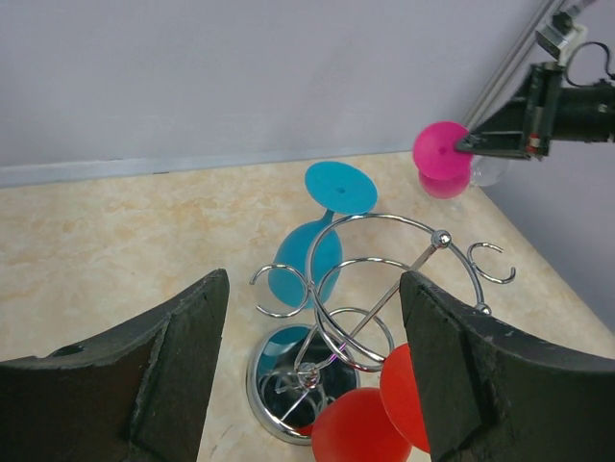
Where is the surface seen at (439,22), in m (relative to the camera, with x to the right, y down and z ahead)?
(0.230, -0.377, 0.672)

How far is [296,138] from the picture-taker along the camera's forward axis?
74.8 cm

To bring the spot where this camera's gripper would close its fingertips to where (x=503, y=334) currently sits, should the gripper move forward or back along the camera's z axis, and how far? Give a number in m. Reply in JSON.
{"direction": "back", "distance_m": 0.065}

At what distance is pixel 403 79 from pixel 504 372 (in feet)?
2.52

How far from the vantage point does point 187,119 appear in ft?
2.01

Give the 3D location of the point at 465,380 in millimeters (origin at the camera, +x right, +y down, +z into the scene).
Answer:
(35, 34, 85)

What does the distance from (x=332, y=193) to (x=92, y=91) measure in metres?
0.39

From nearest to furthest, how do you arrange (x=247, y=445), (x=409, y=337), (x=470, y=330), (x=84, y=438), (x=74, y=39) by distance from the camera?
(x=84, y=438), (x=470, y=330), (x=409, y=337), (x=247, y=445), (x=74, y=39)

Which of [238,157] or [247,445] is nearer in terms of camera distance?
[247,445]

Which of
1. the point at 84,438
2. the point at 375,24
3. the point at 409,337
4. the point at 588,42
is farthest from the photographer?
the point at 588,42

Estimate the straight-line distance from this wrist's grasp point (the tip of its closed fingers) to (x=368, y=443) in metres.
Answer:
0.22

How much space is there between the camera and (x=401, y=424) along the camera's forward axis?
23.4 cm

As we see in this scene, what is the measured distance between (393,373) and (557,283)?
66.8cm

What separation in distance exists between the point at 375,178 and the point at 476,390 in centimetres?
74.2

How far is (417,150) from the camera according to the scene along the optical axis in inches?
19.33

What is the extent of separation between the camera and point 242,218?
2.046 ft

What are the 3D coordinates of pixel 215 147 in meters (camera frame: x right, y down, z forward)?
(-0.176, -0.152, 0.681)

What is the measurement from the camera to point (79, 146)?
570 millimetres

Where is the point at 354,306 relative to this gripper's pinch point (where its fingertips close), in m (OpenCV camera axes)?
(0.063, 0.095, 0.427)

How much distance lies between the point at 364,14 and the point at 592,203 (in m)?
0.58

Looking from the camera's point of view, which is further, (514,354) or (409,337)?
(409,337)

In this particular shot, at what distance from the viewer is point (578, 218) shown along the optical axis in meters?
0.77

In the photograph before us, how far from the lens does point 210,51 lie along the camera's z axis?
53.9 cm

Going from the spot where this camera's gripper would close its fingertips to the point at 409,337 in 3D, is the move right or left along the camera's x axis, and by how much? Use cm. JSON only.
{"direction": "right", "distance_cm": 3.4}

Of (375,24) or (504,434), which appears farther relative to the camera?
(375,24)

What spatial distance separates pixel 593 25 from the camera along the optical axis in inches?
27.45

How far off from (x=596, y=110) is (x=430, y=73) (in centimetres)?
43.9
